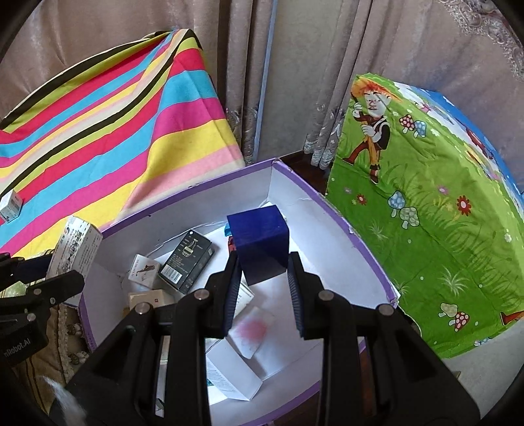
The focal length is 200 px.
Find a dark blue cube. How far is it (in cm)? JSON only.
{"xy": [260, 242], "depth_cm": 9.4}
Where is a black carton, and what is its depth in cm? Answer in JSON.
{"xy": [188, 260], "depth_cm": 24.3}
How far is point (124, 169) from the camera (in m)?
0.230
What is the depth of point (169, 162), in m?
0.215
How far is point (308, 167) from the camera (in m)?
1.091
